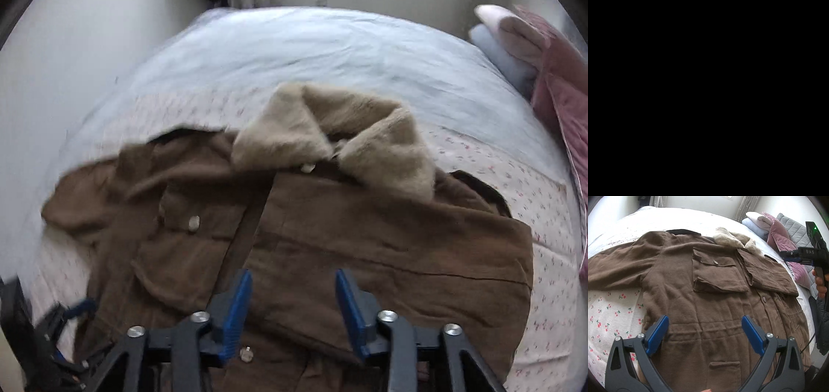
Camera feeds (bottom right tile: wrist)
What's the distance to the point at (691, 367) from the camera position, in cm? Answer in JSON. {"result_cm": 9.2}
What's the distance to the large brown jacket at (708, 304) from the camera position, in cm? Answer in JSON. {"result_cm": 15.7}
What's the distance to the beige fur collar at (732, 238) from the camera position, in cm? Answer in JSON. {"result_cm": 28.5}
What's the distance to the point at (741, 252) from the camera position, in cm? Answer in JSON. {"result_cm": 26.9}
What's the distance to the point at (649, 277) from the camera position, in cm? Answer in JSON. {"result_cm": 14.6}
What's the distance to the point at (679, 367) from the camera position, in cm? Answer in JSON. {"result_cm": 8.8}
